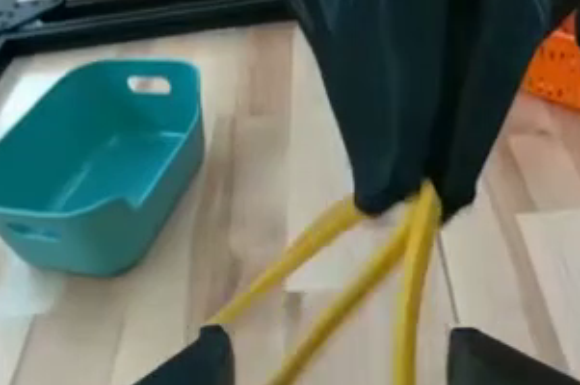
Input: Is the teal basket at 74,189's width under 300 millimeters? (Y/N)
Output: Y
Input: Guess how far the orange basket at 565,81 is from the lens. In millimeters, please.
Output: Close to 402 millimeters.
